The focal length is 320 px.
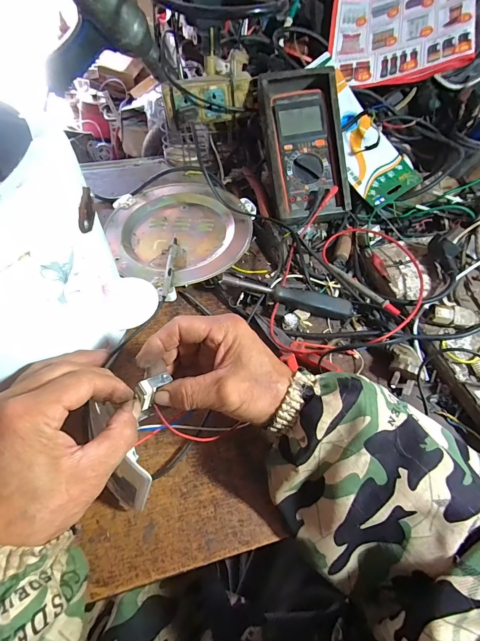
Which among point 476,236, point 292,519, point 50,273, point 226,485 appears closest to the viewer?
point 50,273

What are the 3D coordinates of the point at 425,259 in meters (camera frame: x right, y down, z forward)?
(0.257, -0.085, 0.444)

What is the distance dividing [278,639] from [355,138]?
73.4cm

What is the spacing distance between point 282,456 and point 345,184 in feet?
1.275

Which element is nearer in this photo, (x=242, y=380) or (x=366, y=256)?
(x=242, y=380)

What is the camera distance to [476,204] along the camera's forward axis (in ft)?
1.568

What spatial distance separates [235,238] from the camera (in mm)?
454

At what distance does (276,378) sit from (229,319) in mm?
60

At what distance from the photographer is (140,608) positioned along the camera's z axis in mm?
437

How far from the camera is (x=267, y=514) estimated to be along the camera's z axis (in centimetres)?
28.5

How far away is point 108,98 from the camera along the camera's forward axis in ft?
5.789

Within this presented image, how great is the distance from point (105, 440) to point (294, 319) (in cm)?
25.3

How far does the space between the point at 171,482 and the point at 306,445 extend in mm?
140

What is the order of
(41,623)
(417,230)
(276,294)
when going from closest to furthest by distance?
1. (41,623)
2. (276,294)
3. (417,230)

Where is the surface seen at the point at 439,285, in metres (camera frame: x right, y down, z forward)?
(0.265, -0.047, 0.427)

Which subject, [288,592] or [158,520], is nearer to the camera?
[158,520]

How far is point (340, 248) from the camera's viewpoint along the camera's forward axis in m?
0.463

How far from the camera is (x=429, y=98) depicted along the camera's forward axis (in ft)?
1.925

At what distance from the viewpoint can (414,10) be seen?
53.2 centimetres

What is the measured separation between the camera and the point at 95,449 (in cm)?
20.8

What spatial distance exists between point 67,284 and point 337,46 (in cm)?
63.1

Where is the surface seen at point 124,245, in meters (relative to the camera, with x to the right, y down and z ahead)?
(-0.164, -0.105, 0.454)
